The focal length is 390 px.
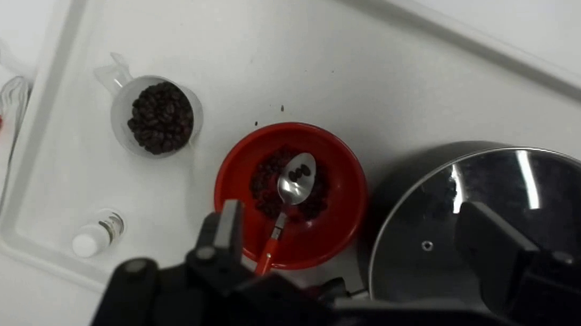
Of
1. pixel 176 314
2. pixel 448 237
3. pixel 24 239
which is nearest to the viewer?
pixel 176 314

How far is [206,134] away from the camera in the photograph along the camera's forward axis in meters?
0.455

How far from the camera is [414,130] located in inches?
17.86

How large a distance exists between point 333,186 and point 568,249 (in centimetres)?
24.5

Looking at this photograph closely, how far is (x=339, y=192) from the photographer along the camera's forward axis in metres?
0.430

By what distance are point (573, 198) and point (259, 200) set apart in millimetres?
313

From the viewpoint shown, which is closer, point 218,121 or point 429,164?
point 429,164

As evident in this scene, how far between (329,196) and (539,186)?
20.4 centimetres

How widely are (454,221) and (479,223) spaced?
29.6 centimetres

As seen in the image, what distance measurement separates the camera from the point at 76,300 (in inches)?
19.34

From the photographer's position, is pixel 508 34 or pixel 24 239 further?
pixel 24 239

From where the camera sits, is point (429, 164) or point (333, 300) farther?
point (333, 300)

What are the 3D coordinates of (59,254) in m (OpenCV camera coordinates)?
(-0.292, 0.116, 0.481)

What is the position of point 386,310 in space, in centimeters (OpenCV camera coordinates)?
(2.4, 3.6, 9.7)

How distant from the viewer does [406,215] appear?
418mm

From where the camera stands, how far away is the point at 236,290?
0.093 metres

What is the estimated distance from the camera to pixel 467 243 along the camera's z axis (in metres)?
0.155

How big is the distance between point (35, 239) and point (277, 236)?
1.021 ft

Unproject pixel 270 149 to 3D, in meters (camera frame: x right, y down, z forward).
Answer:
(-0.023, -0.015, 0.438)

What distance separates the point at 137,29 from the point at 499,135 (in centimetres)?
42.6

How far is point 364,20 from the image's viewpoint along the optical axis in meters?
0.435

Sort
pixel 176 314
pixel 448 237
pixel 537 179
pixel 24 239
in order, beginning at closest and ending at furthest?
pixel 176 314 < pixel 537 179 < pixel 448 237 < pixel 24 239

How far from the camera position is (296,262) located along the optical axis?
41.9cm
